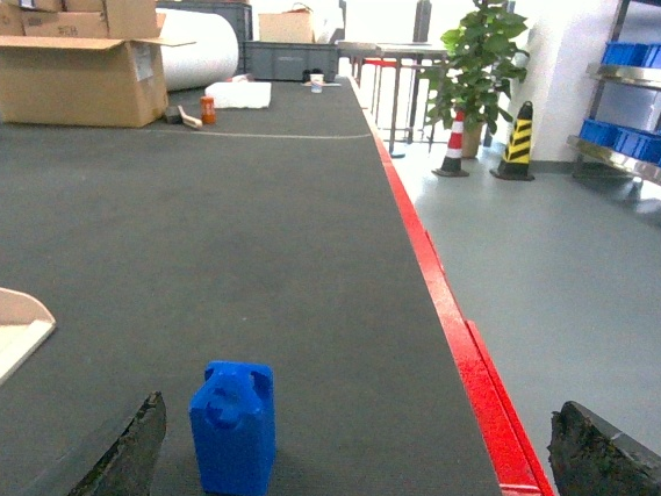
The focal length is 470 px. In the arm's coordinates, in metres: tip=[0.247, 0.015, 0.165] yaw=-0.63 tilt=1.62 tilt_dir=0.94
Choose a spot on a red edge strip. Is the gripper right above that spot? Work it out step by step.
Red edge strip: pixel (519, 473)
Going straight down, the gripper lands: below the picture
Offset right in the picture ≈ 0.145 m
Offset up in the picture ≈ 0.160 m
Picture right, in the arm's axes = (cos(yaw), sin(yaw)) = (cos(-0.63), sin(-0.63)) = (0.808, -0.589)
Picture up, in the arm's axes = (-sin(yaw), cos(yaw)) = (0.589, 0.808)
Move = offset right × picture right + offset up × picture up = 0.145 × (0.808, -0.589) + 0.160 × (0.589, 0.808) = (0.211, 0.044) m
Goal = tip + move = (0.247, 0.015) + (0.211, 0.044) = (0.458, 0.059) m
Distance to move = √(0.211² + 0.044²) = 0.216 m
Lined up (within 0.02 m)? 0.216 ≥ 0.02, so no
